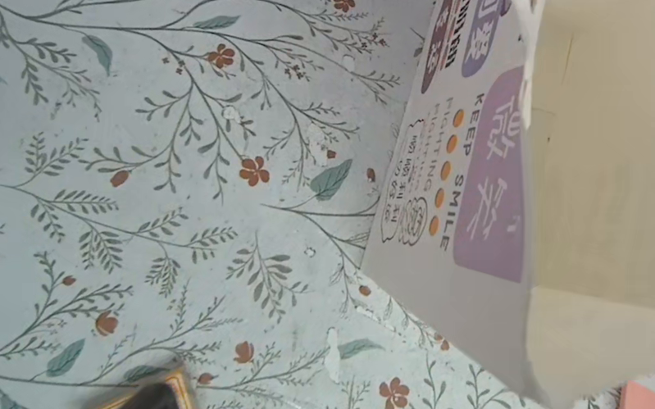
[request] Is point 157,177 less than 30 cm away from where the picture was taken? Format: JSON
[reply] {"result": false}
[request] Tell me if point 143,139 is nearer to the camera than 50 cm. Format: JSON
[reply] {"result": true}
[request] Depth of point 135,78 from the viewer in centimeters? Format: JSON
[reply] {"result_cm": 38.6}
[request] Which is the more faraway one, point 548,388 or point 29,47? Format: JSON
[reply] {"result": "point 29,47"}
